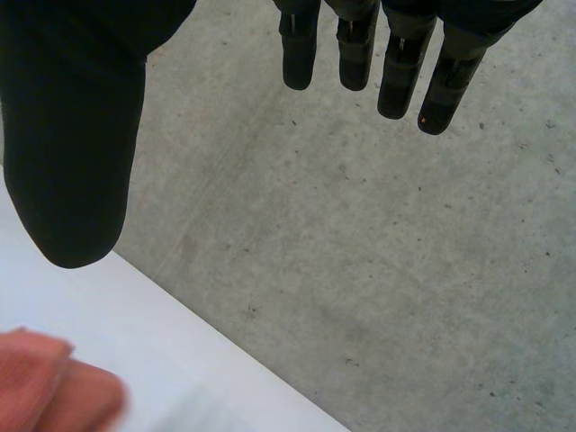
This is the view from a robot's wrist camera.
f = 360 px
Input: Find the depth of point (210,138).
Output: 71.6 cm
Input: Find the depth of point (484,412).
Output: 62.1 cm
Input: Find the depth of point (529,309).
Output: 60.8 cm
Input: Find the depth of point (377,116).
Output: 65.6 cm
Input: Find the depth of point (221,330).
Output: 70.7 cm
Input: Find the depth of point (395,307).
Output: 65.0 cm
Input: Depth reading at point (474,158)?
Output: 62.5 cm
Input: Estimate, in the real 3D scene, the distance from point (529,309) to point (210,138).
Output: 66.5 cm
